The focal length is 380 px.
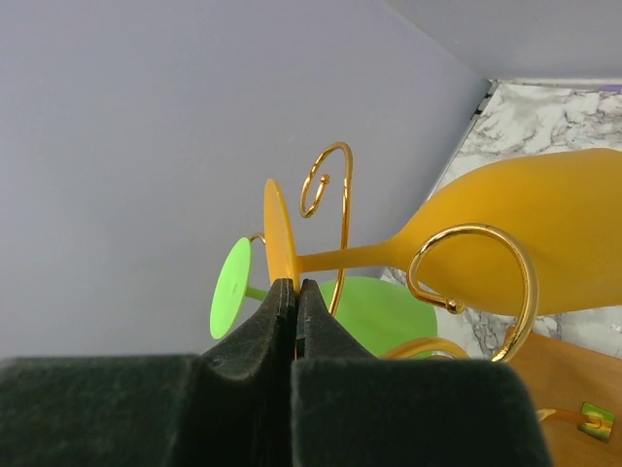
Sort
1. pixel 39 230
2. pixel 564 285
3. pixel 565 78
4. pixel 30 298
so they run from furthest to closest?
pixel 30 298 > pixel 39 230 > pixel 565 78 > pixel 564 285

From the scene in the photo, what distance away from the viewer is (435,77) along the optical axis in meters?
0.64

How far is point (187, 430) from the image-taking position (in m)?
0.03

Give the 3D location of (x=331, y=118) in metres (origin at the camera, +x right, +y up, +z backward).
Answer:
(0.029, 0.192, -0.620)

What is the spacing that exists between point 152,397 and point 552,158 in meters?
0.18

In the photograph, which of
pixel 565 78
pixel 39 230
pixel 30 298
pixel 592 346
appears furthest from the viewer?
pixel 30 298

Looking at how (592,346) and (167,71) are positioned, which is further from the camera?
(167,71)

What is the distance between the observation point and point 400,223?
2.385 ft

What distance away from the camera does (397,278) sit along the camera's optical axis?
26.13 inches

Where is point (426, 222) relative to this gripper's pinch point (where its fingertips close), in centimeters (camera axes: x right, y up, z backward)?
(5.2, 2.5, -0.8)

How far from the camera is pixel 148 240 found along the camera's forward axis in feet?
2.02

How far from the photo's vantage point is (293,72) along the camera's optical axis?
57.8cm

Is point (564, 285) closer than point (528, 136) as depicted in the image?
Yes

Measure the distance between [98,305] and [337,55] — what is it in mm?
563

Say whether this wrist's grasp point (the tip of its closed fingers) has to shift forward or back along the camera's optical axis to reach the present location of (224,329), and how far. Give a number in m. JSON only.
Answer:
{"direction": "forward", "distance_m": 0.106}

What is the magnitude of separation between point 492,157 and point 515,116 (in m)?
0.07

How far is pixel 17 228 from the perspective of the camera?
55.4cm

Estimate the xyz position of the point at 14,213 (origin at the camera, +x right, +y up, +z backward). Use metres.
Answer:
(-0.435, 0.033, -0.546)

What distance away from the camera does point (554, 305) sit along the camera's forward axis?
152 mm

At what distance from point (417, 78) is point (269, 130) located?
0.26 meters

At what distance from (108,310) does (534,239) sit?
2.209 feet

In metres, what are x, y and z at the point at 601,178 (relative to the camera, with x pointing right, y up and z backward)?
(0.109, 0.022, -0.143)

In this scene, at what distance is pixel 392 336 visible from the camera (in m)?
0.30

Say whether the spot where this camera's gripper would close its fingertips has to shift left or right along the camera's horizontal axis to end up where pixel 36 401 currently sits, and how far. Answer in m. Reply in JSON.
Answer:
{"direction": "left", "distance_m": 0.017}

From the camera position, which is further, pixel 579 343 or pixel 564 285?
pixel 579 343

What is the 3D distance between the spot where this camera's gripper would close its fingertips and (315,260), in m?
0.01

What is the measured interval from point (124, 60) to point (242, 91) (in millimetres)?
162
